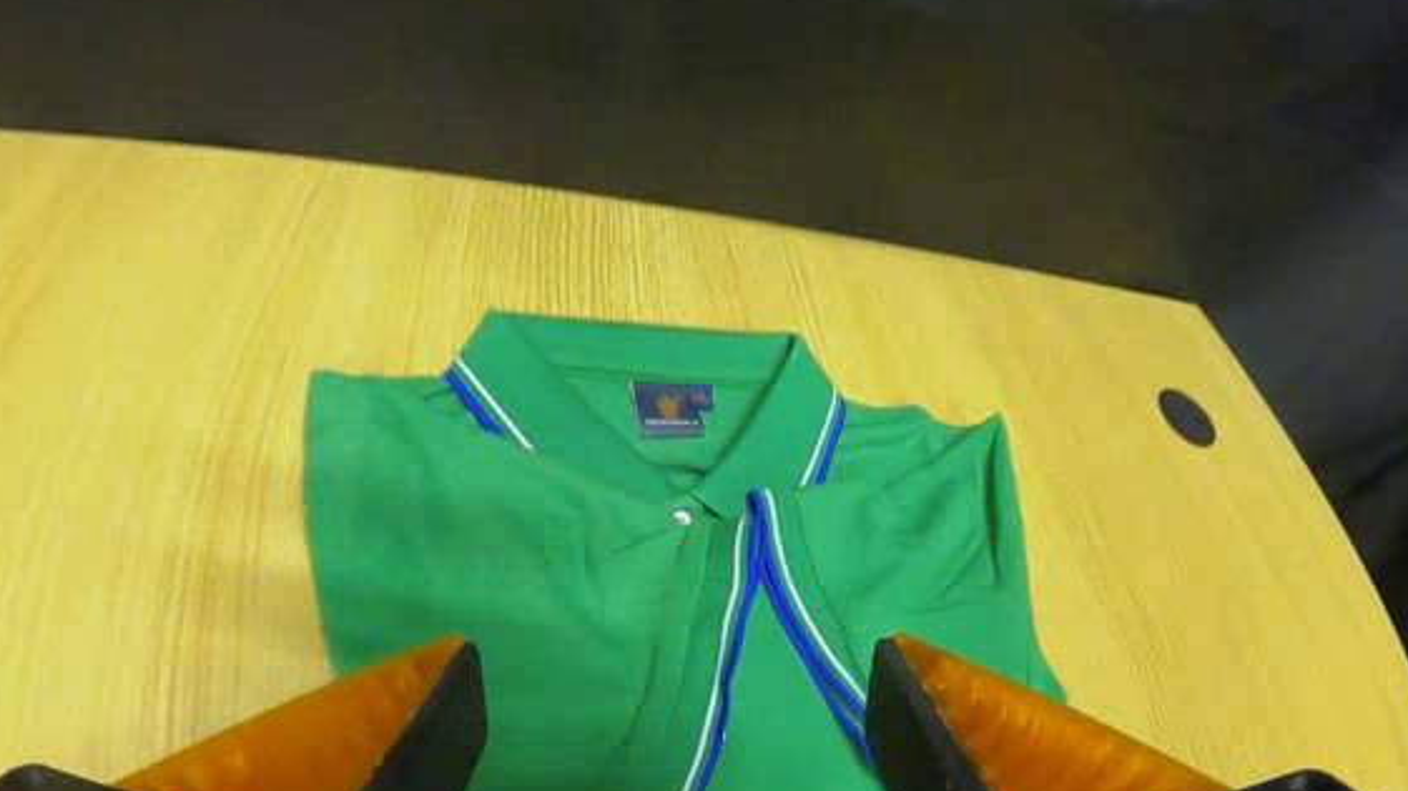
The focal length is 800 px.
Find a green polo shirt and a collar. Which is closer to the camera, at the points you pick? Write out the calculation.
Green polo shirt: at (621, 503), depth ~ 30.0 cm
Collar: at (520, 352), depth ~ 33.7 cm
Compare the depths: 30.0 < 33.7
Answer: green polo shirt
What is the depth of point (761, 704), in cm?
25.6
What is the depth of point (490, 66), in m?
0.331
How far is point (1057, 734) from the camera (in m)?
0.100
